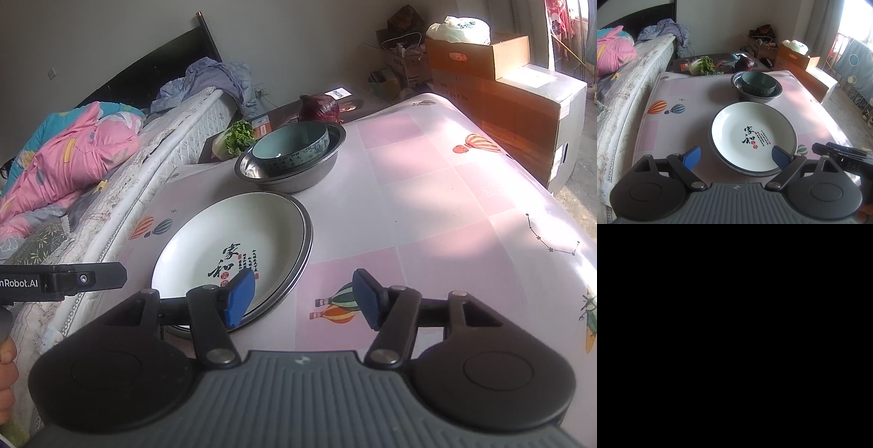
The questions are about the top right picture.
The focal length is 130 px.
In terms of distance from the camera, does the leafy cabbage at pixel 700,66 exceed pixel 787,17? no
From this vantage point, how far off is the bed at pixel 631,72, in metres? approx. 0.387 metres
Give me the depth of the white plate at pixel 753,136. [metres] approx. 0.293 metres
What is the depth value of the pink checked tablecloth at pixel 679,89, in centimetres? approx. 40.9 centimetres
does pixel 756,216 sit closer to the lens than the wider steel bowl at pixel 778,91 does yes
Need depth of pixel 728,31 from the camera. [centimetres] approx. 149.3 centimetres
